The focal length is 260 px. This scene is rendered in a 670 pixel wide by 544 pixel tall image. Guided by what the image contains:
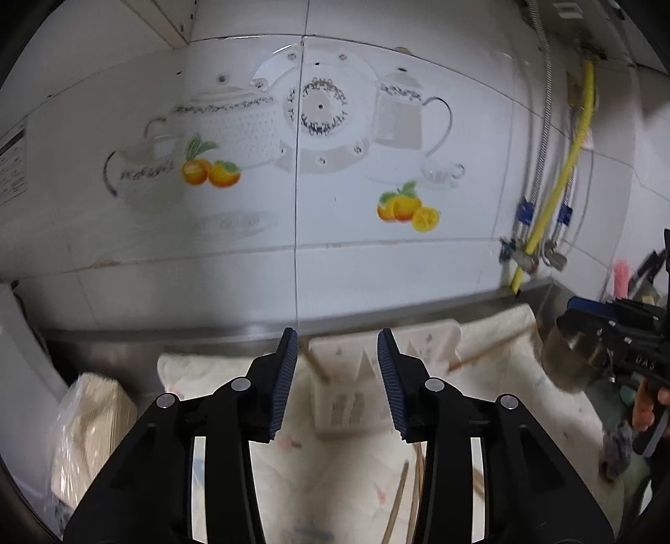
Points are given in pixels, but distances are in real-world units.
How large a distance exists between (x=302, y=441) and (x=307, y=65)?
45.1cm

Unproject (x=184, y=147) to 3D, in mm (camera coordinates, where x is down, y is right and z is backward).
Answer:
(-127, -158, -210)

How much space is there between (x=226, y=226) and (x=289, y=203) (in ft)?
0.25

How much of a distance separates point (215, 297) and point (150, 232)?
11.7 centimetres

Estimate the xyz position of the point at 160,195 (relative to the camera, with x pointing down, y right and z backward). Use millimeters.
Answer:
(-82, -193, -224)

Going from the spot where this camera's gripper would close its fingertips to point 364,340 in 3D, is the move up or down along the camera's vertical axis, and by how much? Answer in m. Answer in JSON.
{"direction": "down", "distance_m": 0.048}

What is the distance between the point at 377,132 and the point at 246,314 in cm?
28.1

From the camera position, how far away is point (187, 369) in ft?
0.91

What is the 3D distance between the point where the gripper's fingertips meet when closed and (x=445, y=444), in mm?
84

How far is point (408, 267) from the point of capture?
0.36 metres

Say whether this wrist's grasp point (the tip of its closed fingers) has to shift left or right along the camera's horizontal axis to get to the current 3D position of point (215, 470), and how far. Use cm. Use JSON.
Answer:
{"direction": "left", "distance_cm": 2.9}

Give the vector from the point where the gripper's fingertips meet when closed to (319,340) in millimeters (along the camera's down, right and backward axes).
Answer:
(43, -19, -147)

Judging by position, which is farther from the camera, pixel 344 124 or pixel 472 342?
pixel 472 342

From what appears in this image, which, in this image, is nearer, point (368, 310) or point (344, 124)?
point (344, 124)

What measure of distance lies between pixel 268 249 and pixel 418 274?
22.1 cm

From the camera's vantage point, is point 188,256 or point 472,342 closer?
point 188,256

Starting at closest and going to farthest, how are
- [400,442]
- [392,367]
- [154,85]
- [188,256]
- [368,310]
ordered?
[392,367]
[154,85]
[188,256]
[400,442]
[368,310]

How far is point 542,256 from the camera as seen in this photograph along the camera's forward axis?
421mm

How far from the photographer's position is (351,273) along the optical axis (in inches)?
13.47

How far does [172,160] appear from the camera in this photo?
0.21m

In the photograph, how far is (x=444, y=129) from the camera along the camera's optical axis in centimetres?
27.6

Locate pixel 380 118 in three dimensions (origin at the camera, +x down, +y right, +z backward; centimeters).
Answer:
(-17.2, 4.8, -25.3)

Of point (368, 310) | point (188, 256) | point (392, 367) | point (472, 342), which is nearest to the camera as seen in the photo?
point (392, 367)

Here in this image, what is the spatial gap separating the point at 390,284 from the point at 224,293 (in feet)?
0.75

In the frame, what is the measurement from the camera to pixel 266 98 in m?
0.21

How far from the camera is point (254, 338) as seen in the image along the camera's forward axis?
31.4 centimetres

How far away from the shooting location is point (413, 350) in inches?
12.43
